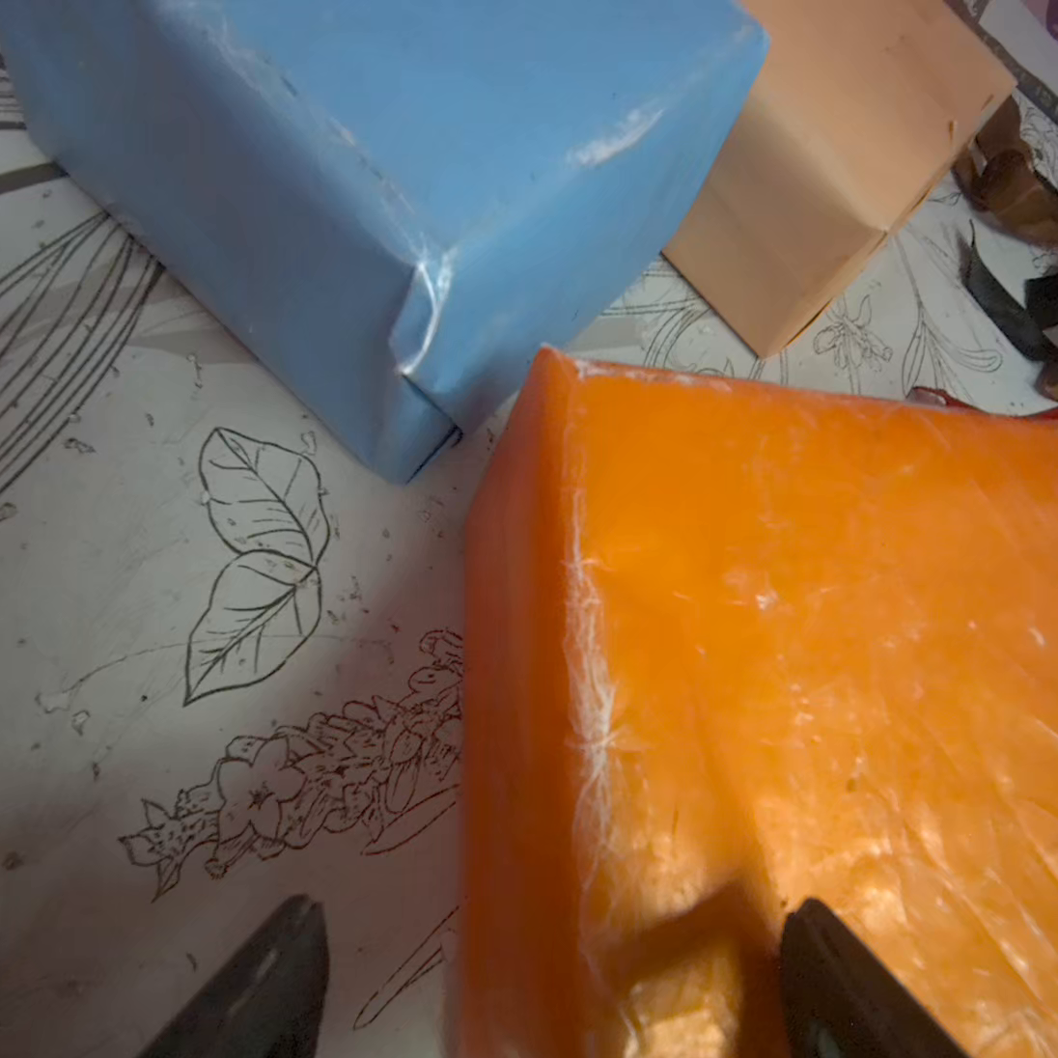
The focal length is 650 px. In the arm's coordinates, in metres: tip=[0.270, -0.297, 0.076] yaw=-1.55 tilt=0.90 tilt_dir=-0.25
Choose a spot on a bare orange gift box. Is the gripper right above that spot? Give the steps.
Bare orange gift box: at (809, 673)
Spot straight below the gripper: (556, 936)
Error right in the picture ≈ 0.042 m
Error up in the picture ≈ 0.037 m
Picture right, in the arm's axes = (cos(yaw), sin(yaw)) = (cos(-1.55), sin(-1.55)) = (0.021, -1.000)
Picture up, in the arm's axes = (-sin(yaw), cos(yaw)) = (1.000, 0.021)
Move = error right × picture right + error up × picture up = 0.042 × (0.021, -1.000) + 0.037 × (1.000, 0.021) = (0.038, -0.041) m
Target = tip + move = (0.270, -0.297) + (0.038, -0.041) = (0.308, -0.338) m
Distance to move = √(0.038² + (-0.041)²) = 0.056 m
Lined up (within 0.02 m)? 0.056 ≥ 0.02, so no
